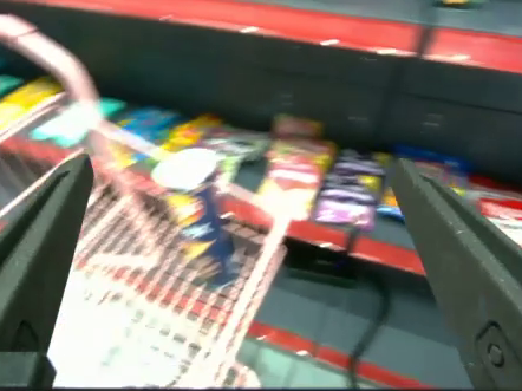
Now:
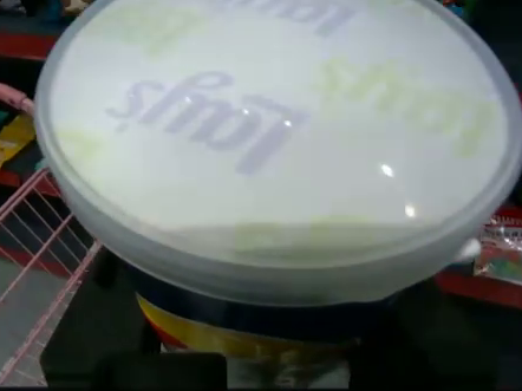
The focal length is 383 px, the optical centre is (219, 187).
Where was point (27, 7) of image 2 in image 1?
out of view
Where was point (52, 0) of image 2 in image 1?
out of view
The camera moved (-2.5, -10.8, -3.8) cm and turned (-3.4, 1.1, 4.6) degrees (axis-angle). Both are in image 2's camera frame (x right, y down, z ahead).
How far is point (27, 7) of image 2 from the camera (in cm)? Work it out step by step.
In image 1: out of view, so can't triangulate
Estimated depth ≈ 72.5 cm
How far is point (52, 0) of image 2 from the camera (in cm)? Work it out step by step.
In image 1: out of view, so can't triangulate
Estimated depth ≈ 66.2 cm
